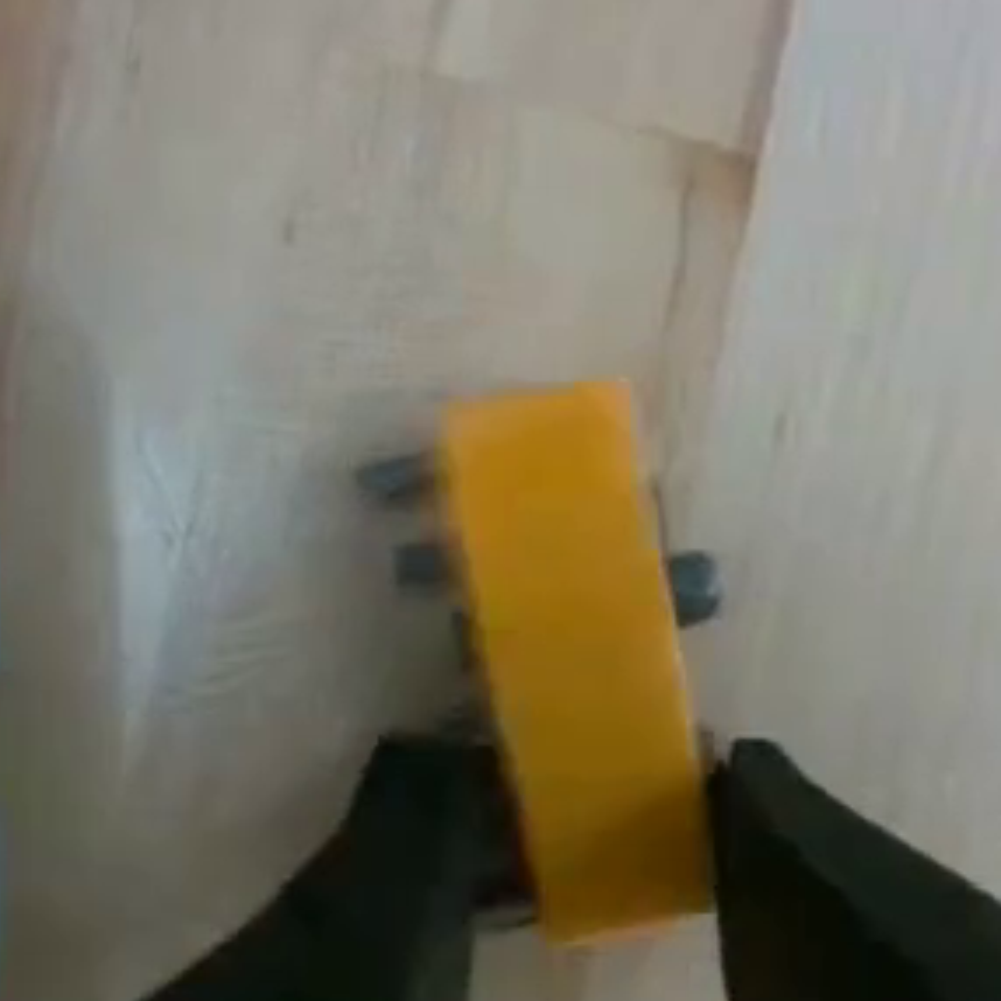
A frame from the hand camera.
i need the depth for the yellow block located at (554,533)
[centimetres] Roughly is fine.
Close to 10 centimetres.
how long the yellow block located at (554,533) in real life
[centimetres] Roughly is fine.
It measures roughly 5 centimetres.
